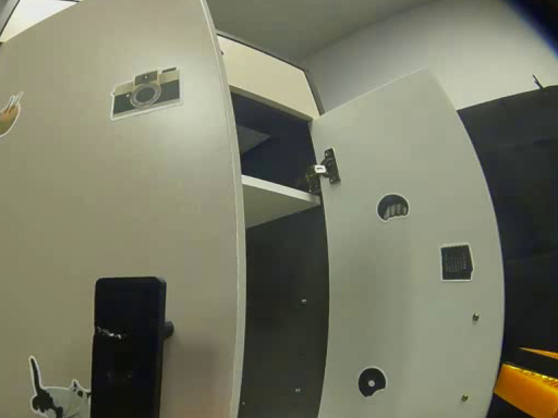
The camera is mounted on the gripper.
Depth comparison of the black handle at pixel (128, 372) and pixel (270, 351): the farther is pixel (270, 351).
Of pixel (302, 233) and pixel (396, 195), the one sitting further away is pixel (302, 233).
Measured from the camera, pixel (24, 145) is 17.7 centimetres away.
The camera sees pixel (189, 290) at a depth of 13.4 centimetres.
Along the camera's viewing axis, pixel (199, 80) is 17.3 centimetres out.
